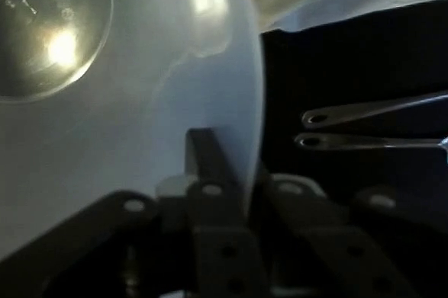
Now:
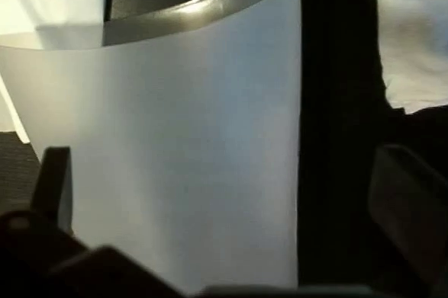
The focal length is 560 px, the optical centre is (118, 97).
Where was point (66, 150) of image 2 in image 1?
on the gripper
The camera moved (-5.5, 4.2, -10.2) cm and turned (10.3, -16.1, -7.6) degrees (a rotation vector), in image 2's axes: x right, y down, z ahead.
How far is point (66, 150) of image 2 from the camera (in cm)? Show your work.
Match in image 1: it moves with the camera, so can't triangulate
Estimated depth ≈ 15.3 cm
